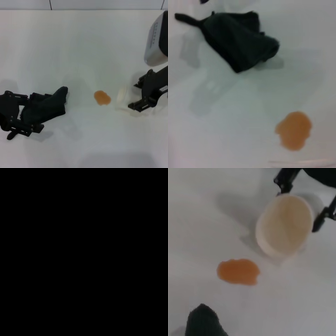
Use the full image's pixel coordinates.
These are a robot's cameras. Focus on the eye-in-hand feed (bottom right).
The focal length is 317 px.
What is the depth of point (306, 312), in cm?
33.5
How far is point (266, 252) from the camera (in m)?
0.38
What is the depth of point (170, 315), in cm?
28.5
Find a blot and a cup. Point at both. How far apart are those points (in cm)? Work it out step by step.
Blot: at (237, 270), depth ~ 34.9 cm
Cup: at (284, 225), depth ~ 38.8 cm
Difference in the image plane ~ 7.5 cm
Depth difference = 38.8 - 34.9 = 3.9 cm
Straight-line distance = sqrt(difference in the image plane**2 + depth difference**2) = sqrt(7.5**2 + 3.9**2) = 8.5 cm
